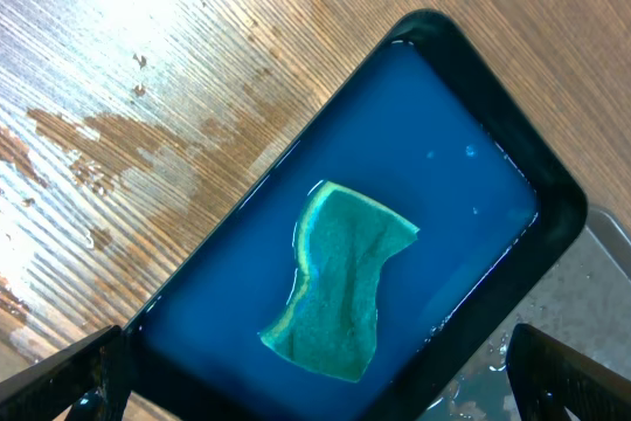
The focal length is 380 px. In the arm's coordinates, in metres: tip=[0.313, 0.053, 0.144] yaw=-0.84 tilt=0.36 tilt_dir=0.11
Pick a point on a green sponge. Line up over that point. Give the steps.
Green sponge: at (351, 233)
Going straight down, the gripper lands at: (265, 225)
Gap right in the image ≈ 0.048 m
Gap up in the image ≈ -0.002 m
Image right, in the arm's axes = (cos(yaw), sin(yaw)) = (cos(-0.84), sin(-0.84)) = (0.667, -0.745)
Image up, in the arm's axes = (-sin(yaw), cos(yaw)) = (0.745, 0.667)
Move = gap right × image right + gap up × image up = 0.048 × (0.667, -0.745) + (-0.002) × (0.745, 0.667) = (0.031, -0.037) m
New position = tip + move = (0.313, 0.053) + (0.031, -0.037) = (0.344, 0.016) m
Length of the move = √(0.031² + (-0.037)²) = 0.048 m
Lined up before the move (within 0.02 m)? 0.048 ≥ 0.02, so no
